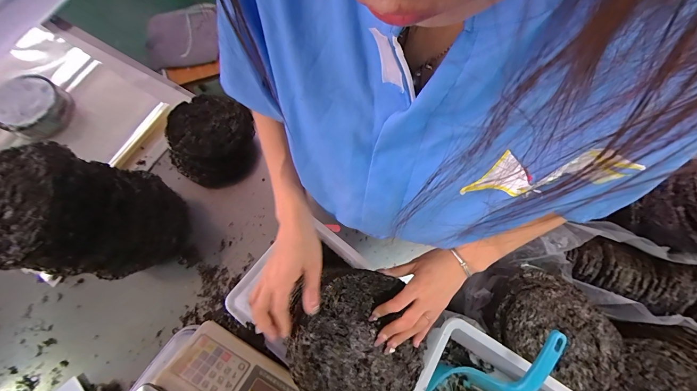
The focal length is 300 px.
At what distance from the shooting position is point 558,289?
2.069 feet

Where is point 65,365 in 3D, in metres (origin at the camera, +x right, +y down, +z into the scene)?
(-0.672, 0.404, 0.719)

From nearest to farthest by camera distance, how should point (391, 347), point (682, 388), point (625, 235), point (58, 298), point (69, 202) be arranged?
point (391, 347) → point (69, 202) → point (682, 388) → point (625, 235) → point (58, 298)

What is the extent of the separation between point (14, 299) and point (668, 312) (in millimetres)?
1561

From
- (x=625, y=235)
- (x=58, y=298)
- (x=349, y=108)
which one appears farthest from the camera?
(x=58, y=298)

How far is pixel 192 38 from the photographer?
1.304 meters

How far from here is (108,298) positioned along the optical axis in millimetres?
754

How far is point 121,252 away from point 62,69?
0.703m

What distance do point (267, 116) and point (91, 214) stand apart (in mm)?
378

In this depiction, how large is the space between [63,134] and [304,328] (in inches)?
37.54

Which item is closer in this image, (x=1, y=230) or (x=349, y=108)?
(x=349, y=108)

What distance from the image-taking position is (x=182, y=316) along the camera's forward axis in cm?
75.6

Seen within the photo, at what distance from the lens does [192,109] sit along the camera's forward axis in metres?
0.836

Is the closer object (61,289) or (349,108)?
(349,108)

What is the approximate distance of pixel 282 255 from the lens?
403mm

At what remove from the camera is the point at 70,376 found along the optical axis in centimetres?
71.4

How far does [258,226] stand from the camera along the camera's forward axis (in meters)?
0.834

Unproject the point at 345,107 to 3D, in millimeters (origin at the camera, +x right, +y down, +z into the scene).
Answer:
(-3, -80, 276)

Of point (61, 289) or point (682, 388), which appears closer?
point (682, 388)

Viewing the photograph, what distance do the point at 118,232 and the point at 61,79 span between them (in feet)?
2.175

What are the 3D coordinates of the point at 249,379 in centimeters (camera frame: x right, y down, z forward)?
(-17.6, 32.8, 53.8)

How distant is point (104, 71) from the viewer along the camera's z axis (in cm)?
101.4

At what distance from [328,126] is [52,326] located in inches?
36.31
